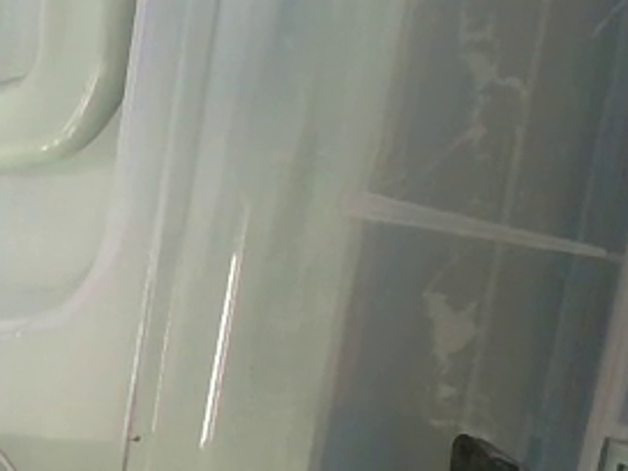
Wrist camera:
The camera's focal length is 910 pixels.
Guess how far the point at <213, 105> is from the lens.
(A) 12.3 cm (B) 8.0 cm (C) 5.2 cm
A
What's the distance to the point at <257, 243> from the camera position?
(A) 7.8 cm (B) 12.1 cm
B
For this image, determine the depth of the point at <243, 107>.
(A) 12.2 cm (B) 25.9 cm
A
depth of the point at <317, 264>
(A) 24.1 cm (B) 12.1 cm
B
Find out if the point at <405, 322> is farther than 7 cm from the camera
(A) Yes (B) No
A
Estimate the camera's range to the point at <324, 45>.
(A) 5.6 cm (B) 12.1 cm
B
